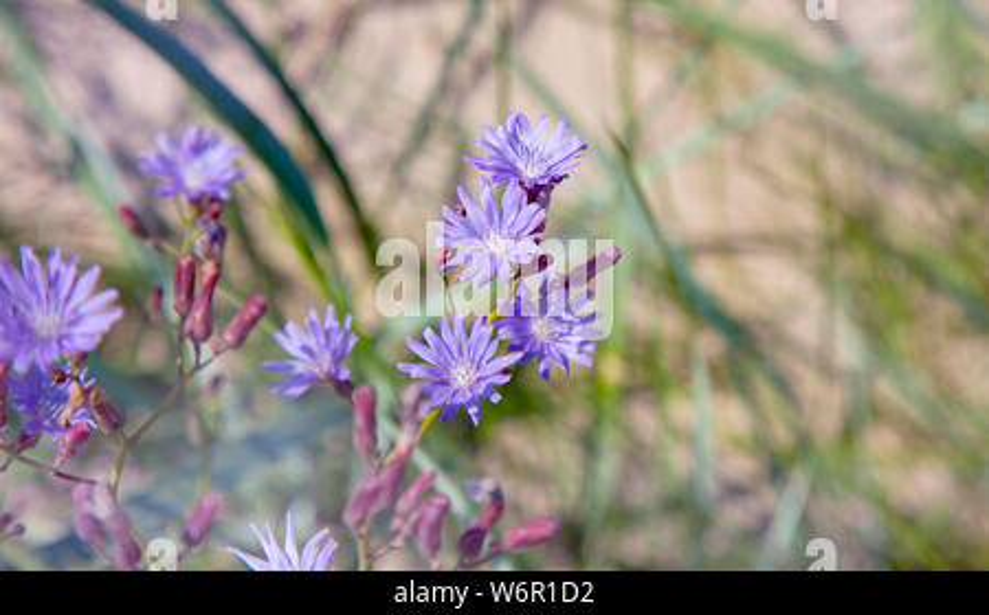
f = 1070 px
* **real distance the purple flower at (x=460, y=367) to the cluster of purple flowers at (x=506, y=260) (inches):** 1
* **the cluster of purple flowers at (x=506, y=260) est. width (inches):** 1
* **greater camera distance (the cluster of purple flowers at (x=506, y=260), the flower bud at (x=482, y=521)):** flower bud
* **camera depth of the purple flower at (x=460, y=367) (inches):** 8
